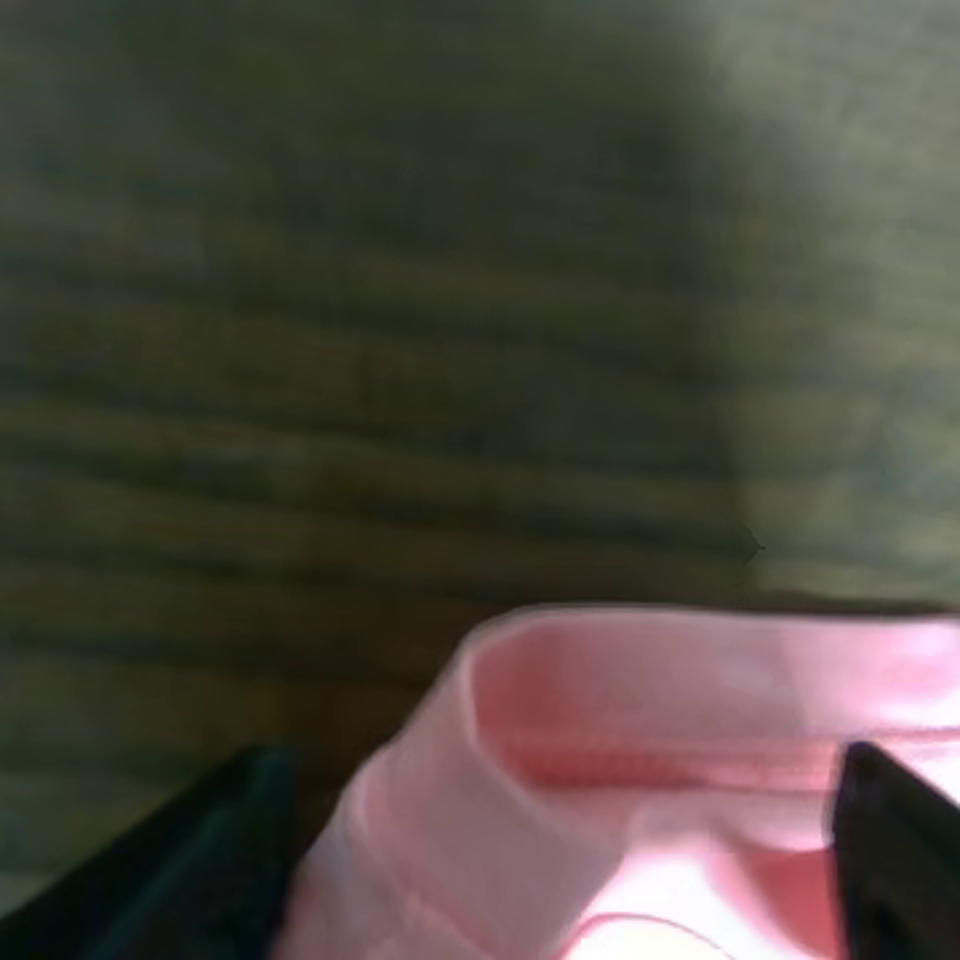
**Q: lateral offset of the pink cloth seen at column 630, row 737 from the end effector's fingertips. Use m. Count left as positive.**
-0.011

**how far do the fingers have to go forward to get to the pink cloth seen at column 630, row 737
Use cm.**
0.8

